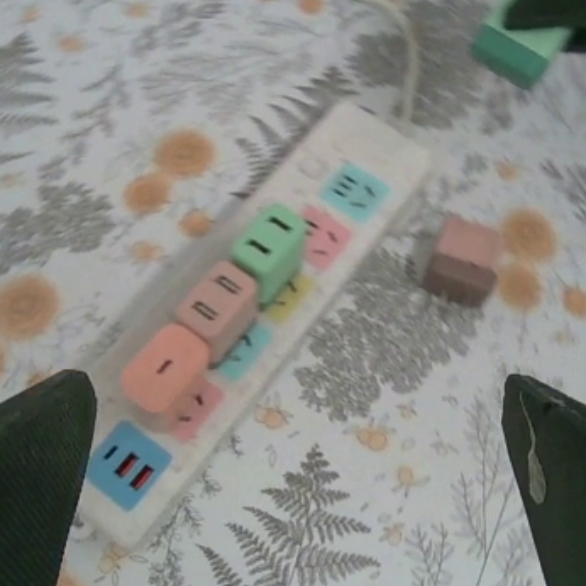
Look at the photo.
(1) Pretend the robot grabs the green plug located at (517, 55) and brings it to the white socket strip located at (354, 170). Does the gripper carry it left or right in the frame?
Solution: left
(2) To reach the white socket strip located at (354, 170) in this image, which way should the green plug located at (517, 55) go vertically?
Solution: down
